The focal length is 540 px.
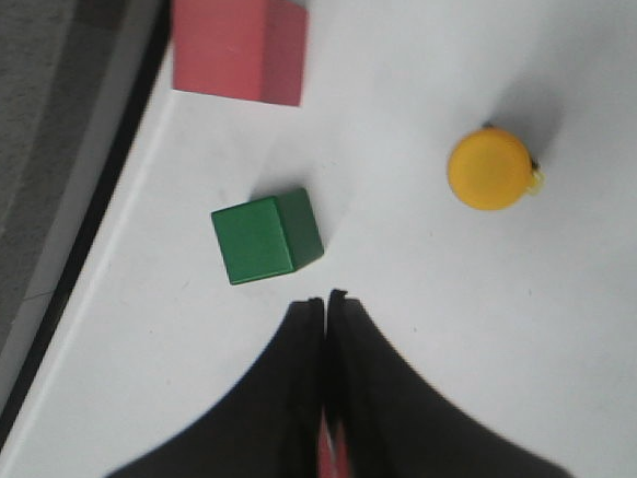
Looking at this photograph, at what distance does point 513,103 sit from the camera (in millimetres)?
305

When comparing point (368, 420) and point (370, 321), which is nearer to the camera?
point (368, 420)

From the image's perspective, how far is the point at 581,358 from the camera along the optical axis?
0.319m

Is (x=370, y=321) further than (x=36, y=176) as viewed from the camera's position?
No

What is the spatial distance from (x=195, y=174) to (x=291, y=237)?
0.112 metres

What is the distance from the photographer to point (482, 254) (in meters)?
0.329

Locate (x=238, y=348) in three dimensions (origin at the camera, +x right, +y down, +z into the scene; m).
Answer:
(-0.061, 0.083, 0.412)

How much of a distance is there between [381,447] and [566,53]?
28.6cm

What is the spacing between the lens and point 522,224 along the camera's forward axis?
31.7 centimetres

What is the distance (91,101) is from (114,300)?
17.6 cm

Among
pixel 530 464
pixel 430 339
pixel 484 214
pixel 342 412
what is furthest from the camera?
pixel 430 339

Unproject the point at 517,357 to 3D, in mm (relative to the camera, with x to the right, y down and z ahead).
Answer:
(121, 72, 333)

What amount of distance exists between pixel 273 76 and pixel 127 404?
311 millimetres

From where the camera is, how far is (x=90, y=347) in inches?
18.52

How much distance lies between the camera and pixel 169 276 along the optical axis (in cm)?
42.4

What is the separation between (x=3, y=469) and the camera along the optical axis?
0.543 meters

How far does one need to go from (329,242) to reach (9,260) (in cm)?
21.7

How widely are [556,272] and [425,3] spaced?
17.6 centimetres

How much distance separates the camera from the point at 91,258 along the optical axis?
453 mm

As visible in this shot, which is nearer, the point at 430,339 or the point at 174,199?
the point at 430,339

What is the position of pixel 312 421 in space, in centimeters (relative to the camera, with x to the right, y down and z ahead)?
(-0.1, 2.8, 8.5)

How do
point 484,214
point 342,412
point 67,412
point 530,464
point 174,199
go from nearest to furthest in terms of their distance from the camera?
1. point 530,464
2. point 342,412
3. point 484,214
4. point 174,199
5. point 67,412

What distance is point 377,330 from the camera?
103 mm
